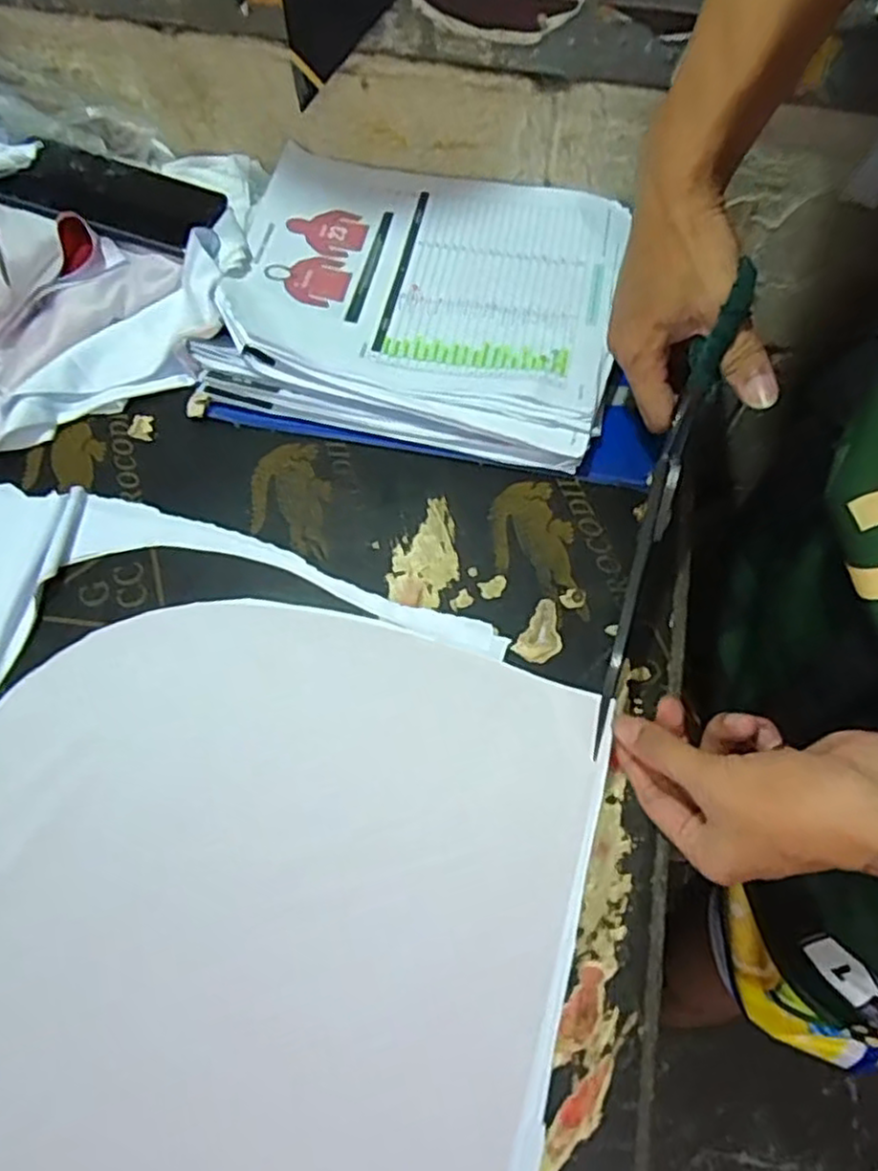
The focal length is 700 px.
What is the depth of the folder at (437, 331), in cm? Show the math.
Edge pixels: (212, 296), (612, 368)
Actual size ≈ 30.6 cm
Size in pixels = √((612 - 212)² + (368 - 296)²) = 406 px
Distance = focal length · actual size / size in pixels = 700 · 30.6 / 406 = 52.8 cm
